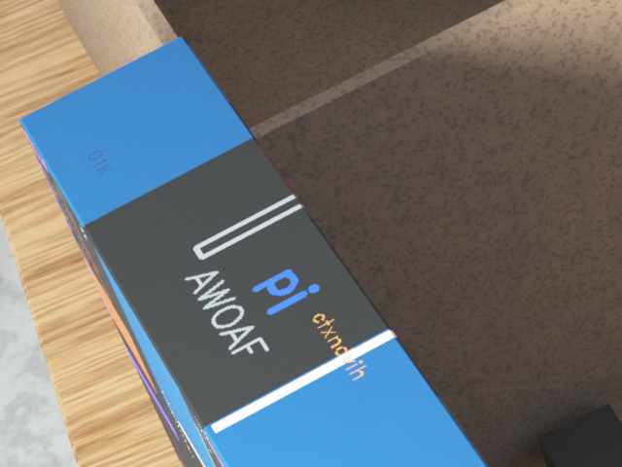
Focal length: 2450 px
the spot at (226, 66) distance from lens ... 116 cm
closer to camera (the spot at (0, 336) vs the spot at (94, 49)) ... the spot at (94, 49)
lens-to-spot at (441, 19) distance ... 114 cm
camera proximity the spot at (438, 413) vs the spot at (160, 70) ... the spot at (438, 413)
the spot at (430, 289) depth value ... 87 cm
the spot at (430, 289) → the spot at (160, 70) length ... 18 cm
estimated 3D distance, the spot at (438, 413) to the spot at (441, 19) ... 54 cm
